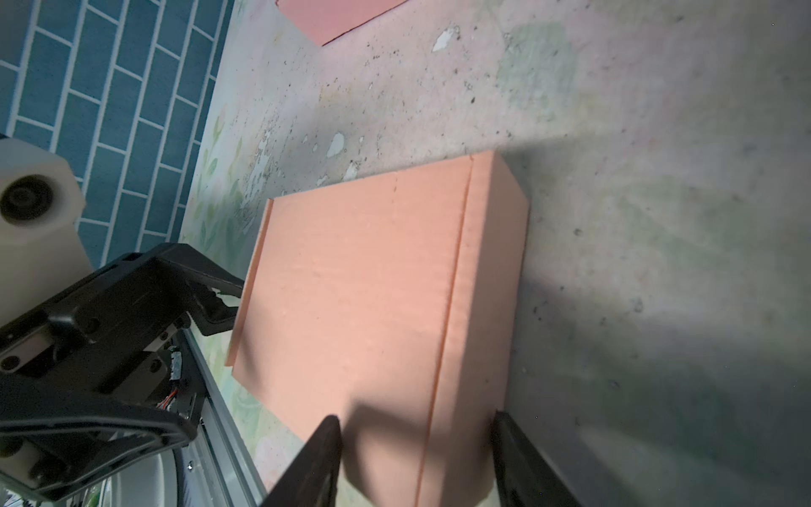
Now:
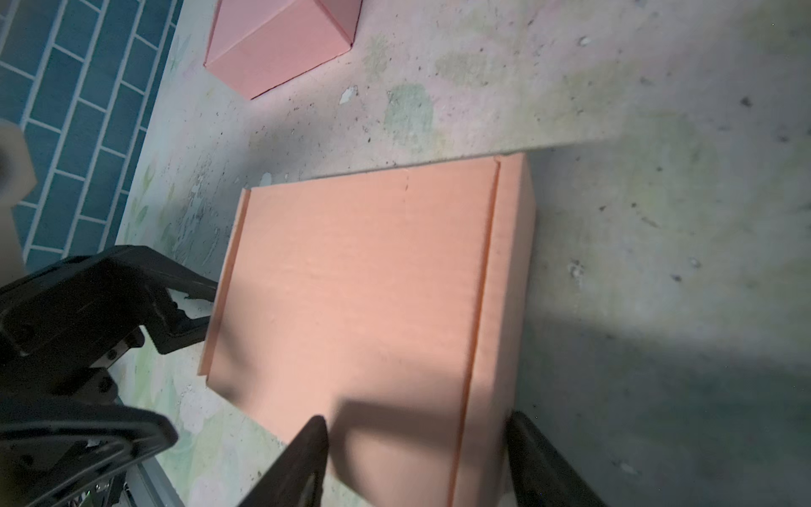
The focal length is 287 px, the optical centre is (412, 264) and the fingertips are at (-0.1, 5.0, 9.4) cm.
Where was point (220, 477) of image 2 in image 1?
[284, 445]
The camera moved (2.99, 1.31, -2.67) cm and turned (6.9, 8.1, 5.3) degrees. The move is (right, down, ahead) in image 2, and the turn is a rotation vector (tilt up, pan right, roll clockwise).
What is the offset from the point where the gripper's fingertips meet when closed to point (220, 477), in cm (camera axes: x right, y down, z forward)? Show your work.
Same point in image 1: (284, 445)
Lens distortion: small
With the camera's turn undone = (284, 445) rotated by (-6.9, -8.1, -5.3) degrees = (239, 531)
Shift in y = 531 - 477 = 54 px
Pixels from centre = 531 - 264 = 267 px
Depth = (focal length × move down - pixels from centre × move ahead) / shift = (287 × 1.31 - 267 × (-2.67)) / 54 = (375.97 - (-712.89)) / 54 = 1088.86 / 54 = 20.2 cm
Right of the camera ≈ -13.7 cm
Down from the camera ≈ 14.0 cm
From the fingertips = (right, down, depth) - fingertips = (-13.7, 14.0, 20.2) - (-0.1, 5.0, 9.4) = (-13.6, 9.0, 10.8) cm
Between the fingers? no
